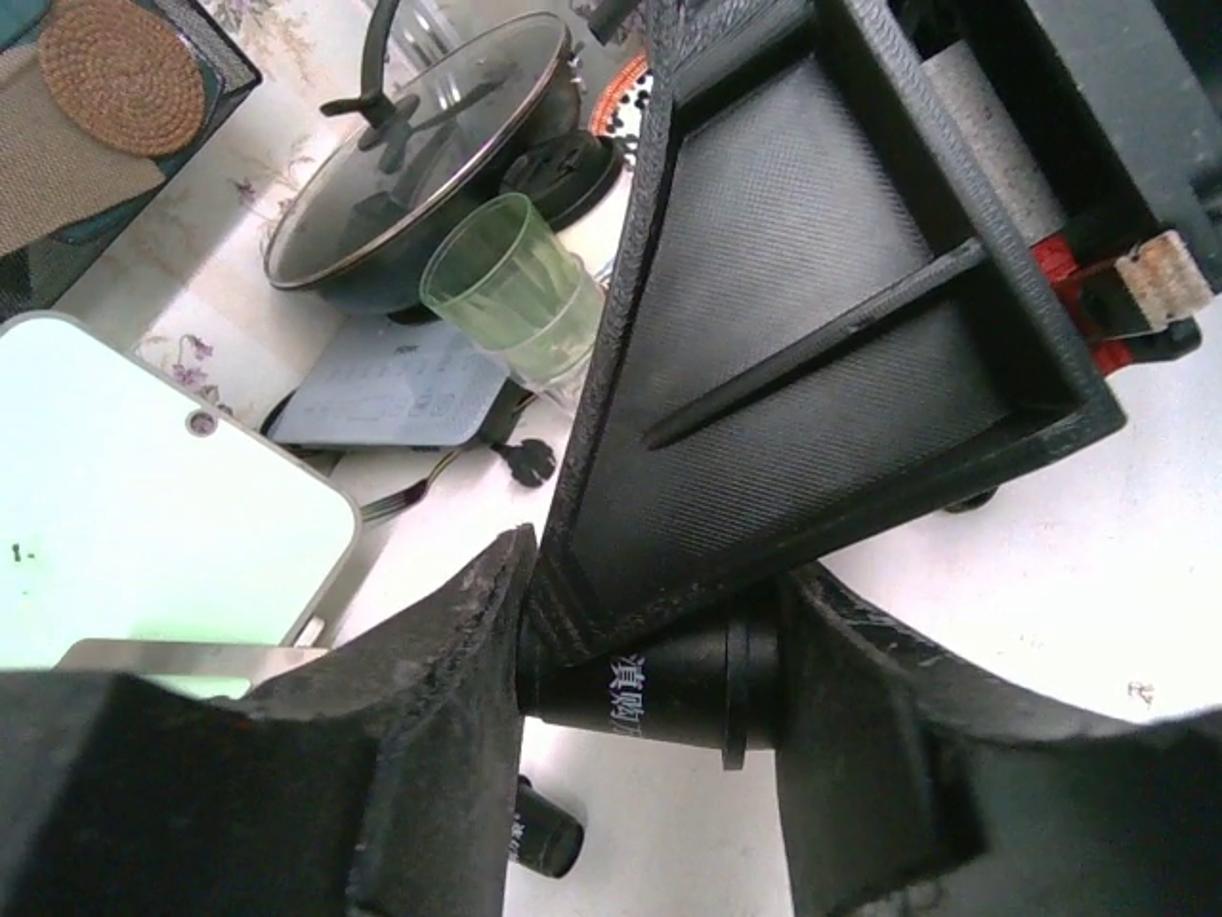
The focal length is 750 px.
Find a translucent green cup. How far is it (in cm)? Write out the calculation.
Pixel: (503, 277)
Edges: (487, 352), (570, 254)
Span in pixels = sqrt((570 - 487)**2 + (352 - 254)**2) = 128 px
Real span ~ 7.3 cm
Depth = focal length * real span / span in pixels = 750 * 7.3 / 128 = 42.8 cm
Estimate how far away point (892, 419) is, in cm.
9.4
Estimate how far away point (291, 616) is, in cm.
45.3
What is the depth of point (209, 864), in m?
0.039
